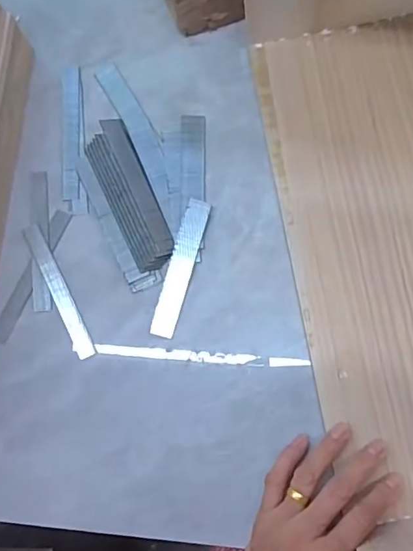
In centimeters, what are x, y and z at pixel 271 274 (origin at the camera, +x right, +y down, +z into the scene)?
(5.3, 0.1, 38.6)

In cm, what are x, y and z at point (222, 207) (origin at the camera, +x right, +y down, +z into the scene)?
(1.4, -5.2, 40.0)

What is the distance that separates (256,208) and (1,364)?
23.8 centimetres

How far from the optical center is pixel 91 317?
396mm

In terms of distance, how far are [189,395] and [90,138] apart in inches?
8.87

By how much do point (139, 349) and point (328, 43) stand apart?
29.0cm

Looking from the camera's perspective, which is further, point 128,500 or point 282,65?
point 282,65

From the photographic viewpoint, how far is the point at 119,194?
404 mm

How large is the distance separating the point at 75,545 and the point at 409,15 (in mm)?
1000

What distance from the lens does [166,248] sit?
0.394m

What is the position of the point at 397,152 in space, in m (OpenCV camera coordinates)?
(0.151, -0.095, 0.386)

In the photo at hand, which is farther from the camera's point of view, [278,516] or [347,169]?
[347,169]

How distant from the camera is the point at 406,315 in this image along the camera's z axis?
357mm

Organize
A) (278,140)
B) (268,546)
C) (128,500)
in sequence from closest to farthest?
1. (268,546)
2. (128,500)
3. (278,140)

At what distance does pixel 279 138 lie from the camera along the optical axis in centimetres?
40.0

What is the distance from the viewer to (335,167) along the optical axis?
0.389 meters

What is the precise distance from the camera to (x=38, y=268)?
1.340 ft

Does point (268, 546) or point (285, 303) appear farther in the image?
point (285, 303)

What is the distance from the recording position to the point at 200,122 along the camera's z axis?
0.420 metres

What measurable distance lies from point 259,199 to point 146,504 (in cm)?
25.5

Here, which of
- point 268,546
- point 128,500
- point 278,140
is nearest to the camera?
point 268,546

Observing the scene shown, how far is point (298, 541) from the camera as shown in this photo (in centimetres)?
30.2

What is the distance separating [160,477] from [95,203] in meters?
0.223
